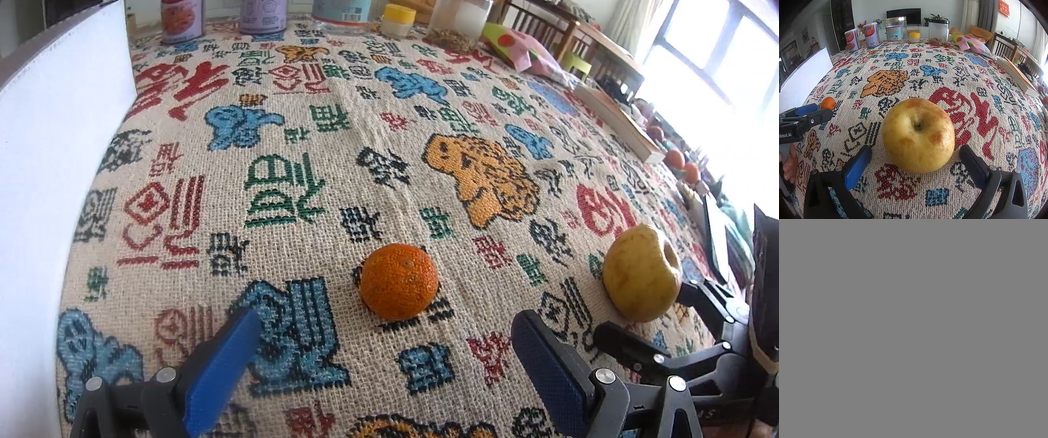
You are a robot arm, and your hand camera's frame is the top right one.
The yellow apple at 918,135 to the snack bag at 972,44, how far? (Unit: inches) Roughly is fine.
about 16 in
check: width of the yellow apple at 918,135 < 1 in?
no
